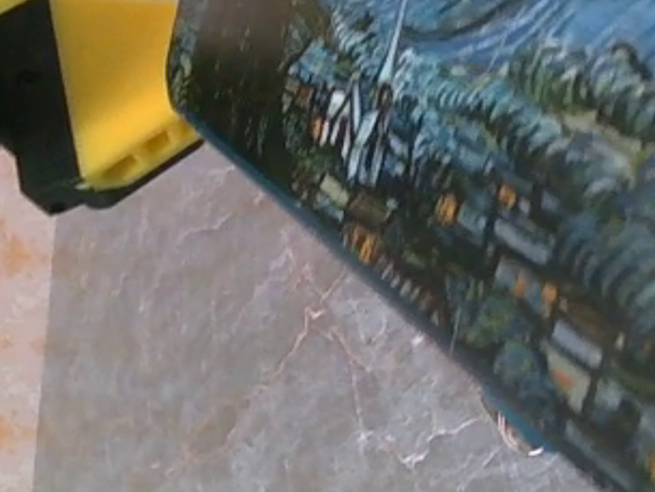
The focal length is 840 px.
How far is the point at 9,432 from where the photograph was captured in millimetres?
705

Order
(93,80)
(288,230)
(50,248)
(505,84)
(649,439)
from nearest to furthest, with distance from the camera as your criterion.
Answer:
1. (649,439)
2. (505,84)
3. (93,80)
4. (288,230)
5. (50,248)

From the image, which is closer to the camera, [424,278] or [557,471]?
[424,278]

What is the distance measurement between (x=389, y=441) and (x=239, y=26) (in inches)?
5.00

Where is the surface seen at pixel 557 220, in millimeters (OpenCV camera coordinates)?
(22, -2, 77)

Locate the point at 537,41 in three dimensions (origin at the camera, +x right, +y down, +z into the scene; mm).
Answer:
(21, -20, 81)

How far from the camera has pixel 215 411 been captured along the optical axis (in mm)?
350

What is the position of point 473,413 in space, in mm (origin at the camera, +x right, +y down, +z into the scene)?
(36, 41, 202)

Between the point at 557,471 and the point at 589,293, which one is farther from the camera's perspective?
the point at 557,471

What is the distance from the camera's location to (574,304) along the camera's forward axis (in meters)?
0.07

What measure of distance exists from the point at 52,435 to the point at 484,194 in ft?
1.91

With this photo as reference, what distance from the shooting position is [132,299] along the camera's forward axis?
1.552 feet

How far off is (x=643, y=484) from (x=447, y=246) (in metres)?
0.04

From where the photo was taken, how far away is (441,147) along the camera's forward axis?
0.311ft

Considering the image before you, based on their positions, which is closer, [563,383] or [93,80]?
[563,383]

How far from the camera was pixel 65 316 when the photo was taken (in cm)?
61.5

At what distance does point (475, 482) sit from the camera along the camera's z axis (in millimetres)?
198

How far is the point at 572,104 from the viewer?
0.08 meters

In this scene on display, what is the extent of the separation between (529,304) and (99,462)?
0.46m

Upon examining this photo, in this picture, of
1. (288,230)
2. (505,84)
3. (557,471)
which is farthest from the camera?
(288,230)

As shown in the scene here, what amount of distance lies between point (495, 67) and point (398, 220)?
2.3 centimetres

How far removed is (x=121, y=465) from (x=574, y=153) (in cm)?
42.4

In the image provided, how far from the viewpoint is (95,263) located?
21.86 inches
